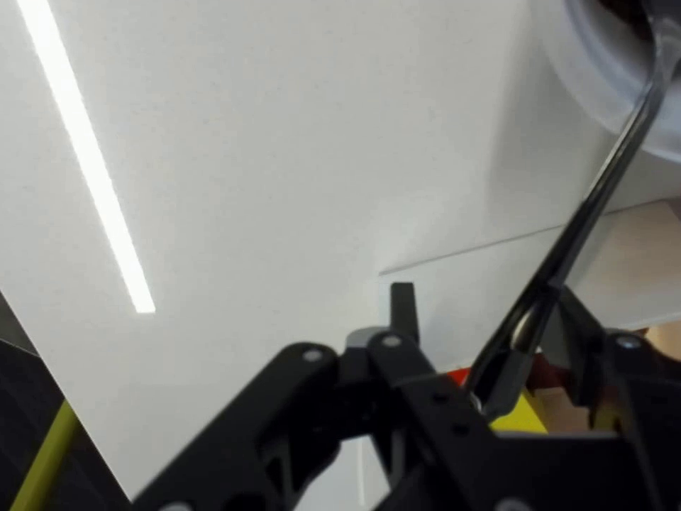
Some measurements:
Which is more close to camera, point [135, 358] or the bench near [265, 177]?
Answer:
bench near [265, 177]
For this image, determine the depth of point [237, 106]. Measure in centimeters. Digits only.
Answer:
20.0
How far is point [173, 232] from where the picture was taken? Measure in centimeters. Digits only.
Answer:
24.1
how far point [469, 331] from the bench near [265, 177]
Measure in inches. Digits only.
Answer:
4.1
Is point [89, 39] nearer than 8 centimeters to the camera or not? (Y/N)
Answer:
N
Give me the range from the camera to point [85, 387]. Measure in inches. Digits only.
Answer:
12.5
